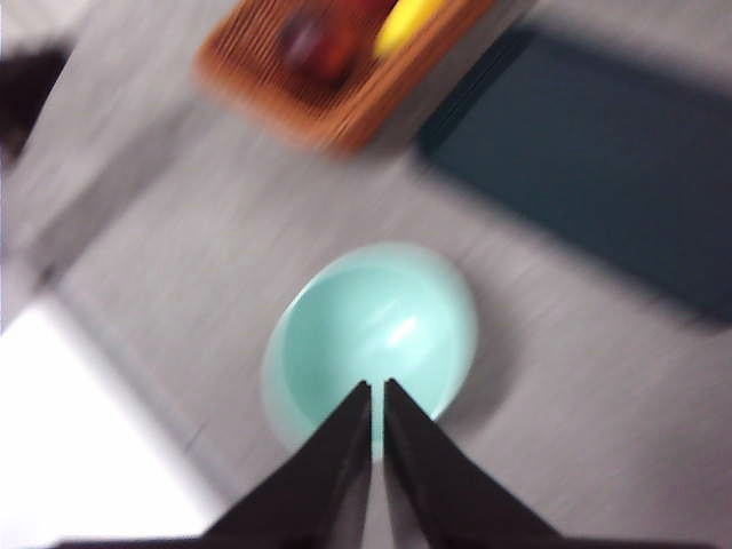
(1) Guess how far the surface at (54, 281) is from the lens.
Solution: 47.3 cm
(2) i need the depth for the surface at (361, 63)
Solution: 47.3 cm
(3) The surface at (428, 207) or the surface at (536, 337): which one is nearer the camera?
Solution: The surface at (536, 337)
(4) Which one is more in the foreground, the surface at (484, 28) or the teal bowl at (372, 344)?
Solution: The teal bowl at (372, 344)
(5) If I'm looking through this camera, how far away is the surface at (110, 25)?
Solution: 64.0 cm
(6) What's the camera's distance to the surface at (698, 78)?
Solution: 37.9 cm
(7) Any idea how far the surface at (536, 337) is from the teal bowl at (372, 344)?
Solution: 10.8 cm
